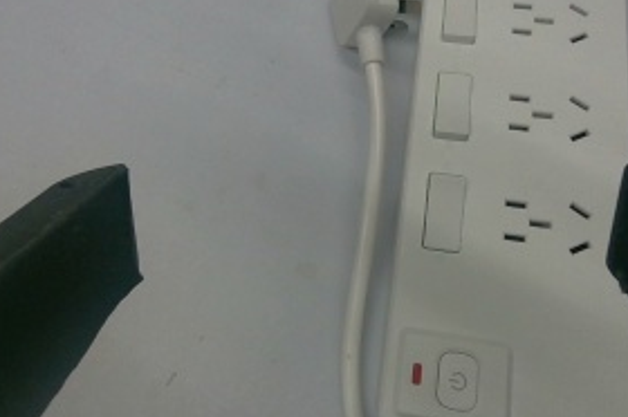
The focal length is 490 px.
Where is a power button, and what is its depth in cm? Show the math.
Pixel: (458, 366)
Edge pixels: (438, 382), (476, 382)
Span in the image = 476 − 438 = 38 px
Real span ≈ 1.2 cm
Depth = focal length × real span / span in the image = 490 × 1.2 / 38 = 15.5 cm
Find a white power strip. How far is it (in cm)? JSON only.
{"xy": [512, 339], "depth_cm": 16.5}
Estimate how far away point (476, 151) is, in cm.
18.7
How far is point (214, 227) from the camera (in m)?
0.213
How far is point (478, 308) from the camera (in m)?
0.169
